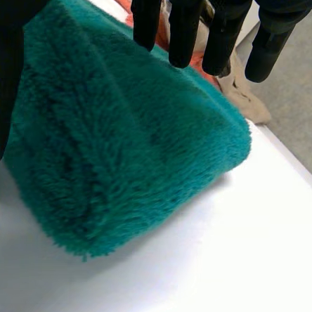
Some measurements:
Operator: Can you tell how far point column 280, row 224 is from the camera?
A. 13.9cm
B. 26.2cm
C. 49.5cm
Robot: B. 26.2cm
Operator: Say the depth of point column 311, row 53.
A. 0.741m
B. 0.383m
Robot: A. 0.741m
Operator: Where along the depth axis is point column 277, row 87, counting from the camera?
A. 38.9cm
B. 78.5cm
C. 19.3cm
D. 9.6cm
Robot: B. 78.5cm
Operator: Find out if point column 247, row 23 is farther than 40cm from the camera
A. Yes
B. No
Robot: A. Yes
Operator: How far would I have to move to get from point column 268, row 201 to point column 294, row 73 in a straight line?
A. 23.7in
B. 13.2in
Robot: A. 23.7in
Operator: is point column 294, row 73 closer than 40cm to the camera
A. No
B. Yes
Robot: A. No
